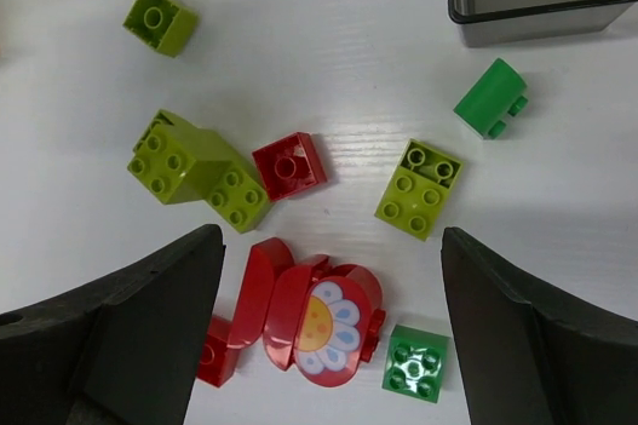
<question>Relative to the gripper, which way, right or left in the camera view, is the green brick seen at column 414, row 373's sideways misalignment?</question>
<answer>right</answer>
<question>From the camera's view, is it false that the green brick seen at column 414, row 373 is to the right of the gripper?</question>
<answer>no</answer>
